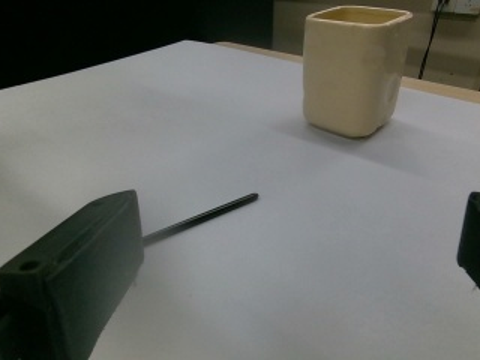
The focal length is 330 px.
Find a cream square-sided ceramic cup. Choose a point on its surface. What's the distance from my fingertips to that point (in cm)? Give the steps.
Where the fingertips would meet: at (295, 197), depth ≈ 11.2 cm
Cream square-sided ceramic cup: at (354, 41), depth ≈ 27.5 cm
Forward = object depth − fingertip depth = 27.5 − 11.2 = 16.3 cm
Right of the fingertips ≈ 6.3 cm
Down from the fingertips ≈ -12.3 cm
Distance = √(forward² + right² + down²) = √(16.3² + 6.3² + (-12.3)²) = 21.4 cm
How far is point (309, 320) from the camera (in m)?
0.177
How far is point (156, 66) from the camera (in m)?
0.553
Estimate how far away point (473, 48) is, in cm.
126.2
